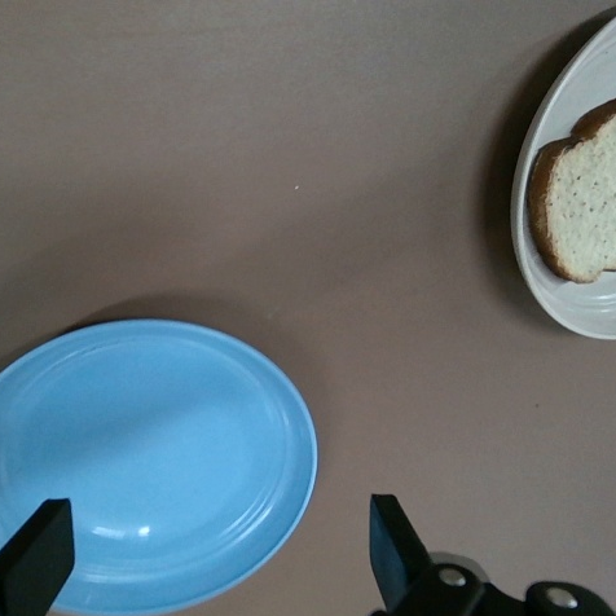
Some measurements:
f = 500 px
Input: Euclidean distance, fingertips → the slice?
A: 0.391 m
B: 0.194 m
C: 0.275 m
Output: C
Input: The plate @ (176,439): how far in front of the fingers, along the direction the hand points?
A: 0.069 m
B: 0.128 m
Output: B
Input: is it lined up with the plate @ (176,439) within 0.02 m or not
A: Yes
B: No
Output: B
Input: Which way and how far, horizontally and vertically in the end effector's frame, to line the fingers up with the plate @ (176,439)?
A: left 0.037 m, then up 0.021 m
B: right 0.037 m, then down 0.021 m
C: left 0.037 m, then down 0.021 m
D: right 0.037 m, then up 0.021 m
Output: C
